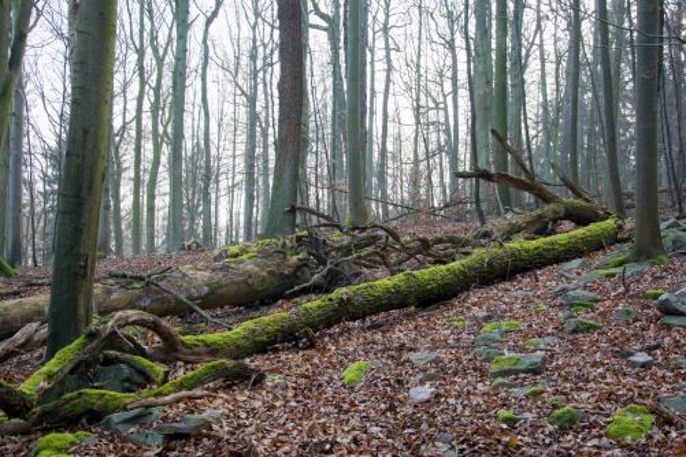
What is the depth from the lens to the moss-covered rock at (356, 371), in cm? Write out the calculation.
Opposite edges: (343, 384), (368, 362)
True span parallel to the image plane ≈ 33.2 cm
Apparent span = √((368 - 343)² + (384 - 362)²) = 33 px
Focal length ≈ 590 px
Depth = focal length × true span / apparent span = 590 × 33.2 / 33 = 593.6 cm
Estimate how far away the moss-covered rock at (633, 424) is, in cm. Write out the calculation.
Opposite edges: (608, 423), (654, 423)
True span parallel to the image plane ≈ 31.6 cm
Apparent span = 654 - 608 = 46 px
Depth = focal length × true span / apparent span = 590 × 31.6 / 46 = 405.3 cm
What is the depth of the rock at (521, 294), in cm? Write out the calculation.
Opposite edges: (507, 294), (532, 294)
True span parallel to the image plane ≈ 34.4 cm
Apparent span = 532 - 507 = 25 px
Depth = focal length × true span / apparent span = 590 × 34.4 / 25 = 811.8 cm
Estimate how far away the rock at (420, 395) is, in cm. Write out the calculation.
Opposite edges: (408, 396), (435, 390)
True span parallel to the image plane ≈ 24.4 cm
Apparent span = √((435 - 408)² + (396 - 390)²) = 28 px
Depth = focal length × true span / apparent span = 590 × 24.4 / 28 = 514.1 cm
